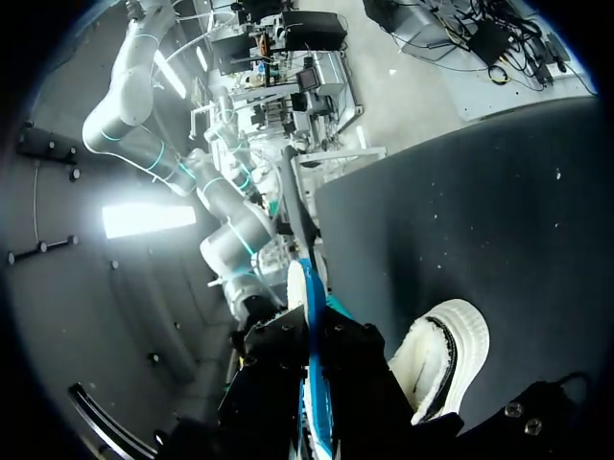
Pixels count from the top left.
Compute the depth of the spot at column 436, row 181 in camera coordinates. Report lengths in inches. 6.1
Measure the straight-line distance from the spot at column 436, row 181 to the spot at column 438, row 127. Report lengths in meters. 0.967
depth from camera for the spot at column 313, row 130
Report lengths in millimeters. 2816
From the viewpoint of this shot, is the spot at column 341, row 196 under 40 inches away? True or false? true
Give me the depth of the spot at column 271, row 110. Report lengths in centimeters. 307.8
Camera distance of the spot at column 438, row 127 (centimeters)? 78.3
